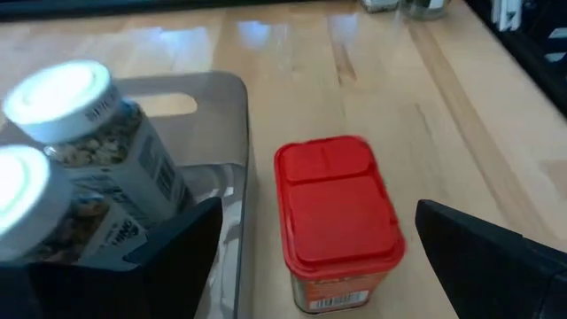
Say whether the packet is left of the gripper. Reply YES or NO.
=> NO
